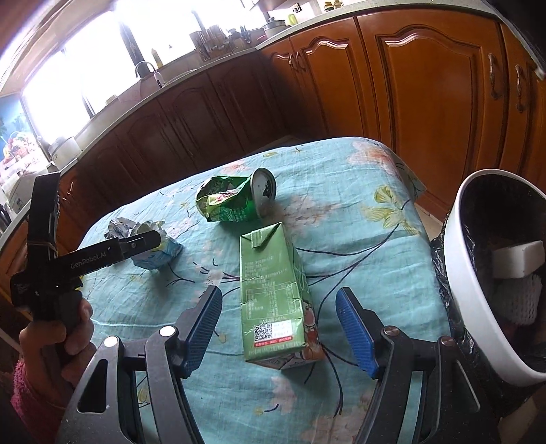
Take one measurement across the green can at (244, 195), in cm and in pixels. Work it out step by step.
Real size ≈ 9.1 cm
Edge pixels: (196, 204), (276, 190)
Size in the image = √((276 − 196)² + (204 − 190)²) = 81 px
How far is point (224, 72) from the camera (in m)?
1.012
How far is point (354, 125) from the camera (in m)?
0.762
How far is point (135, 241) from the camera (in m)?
0.182
